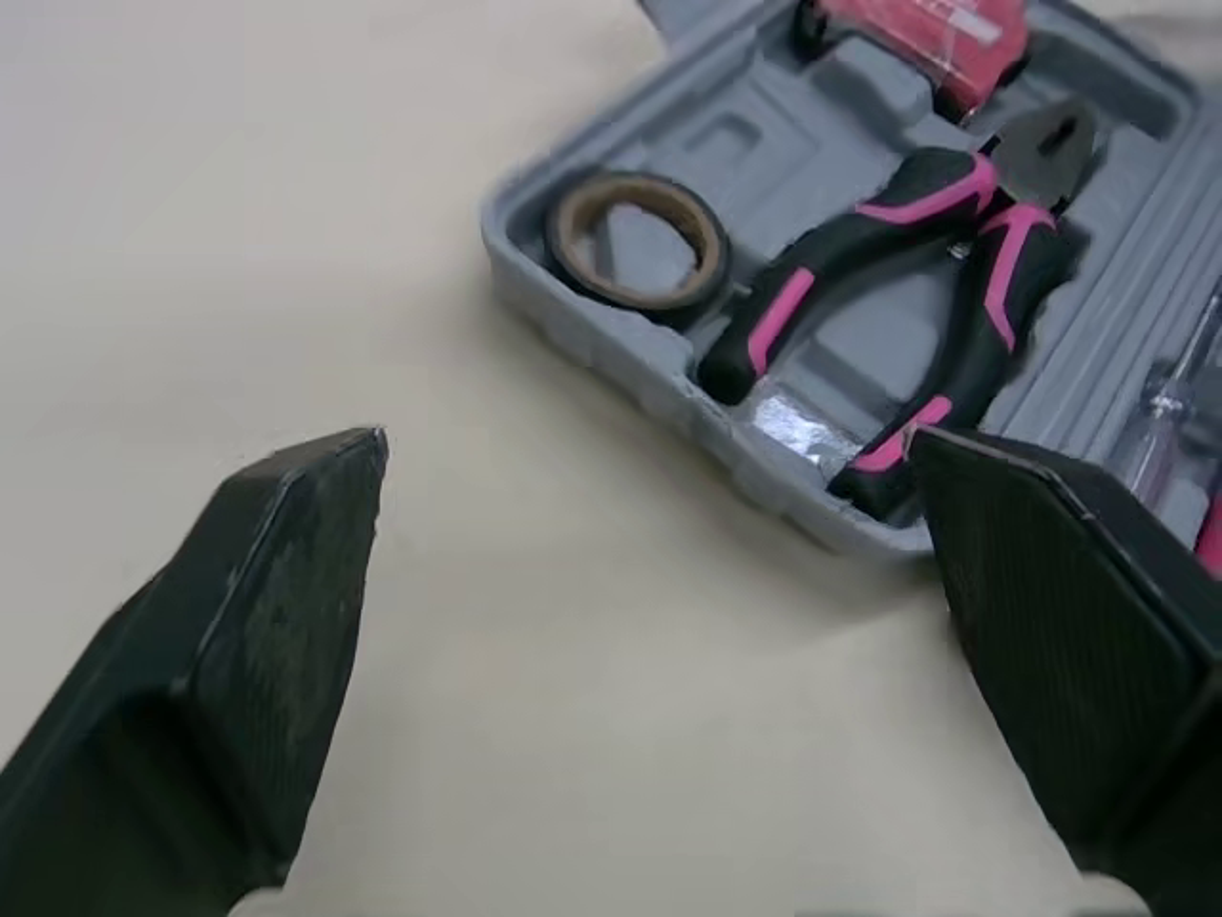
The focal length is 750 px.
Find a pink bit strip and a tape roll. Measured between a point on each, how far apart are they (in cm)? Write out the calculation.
Pink bit strip: at (783, 306), depth ≈ 17.1 cm
Tape roll: at (663, 199), depth ≈ 18.4 cm
Gap in the image plane ≈ 3.9 cm
Depth gap = 18.4 - 17.1 = 1.3 cm
Straight-line distance = √(gap in the image plane² + depth gap²) = √(3.9² + 1.3²) = 4.1 cm
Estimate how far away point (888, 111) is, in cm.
21.6
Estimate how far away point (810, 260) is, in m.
0.179
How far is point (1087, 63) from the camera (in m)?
0.233
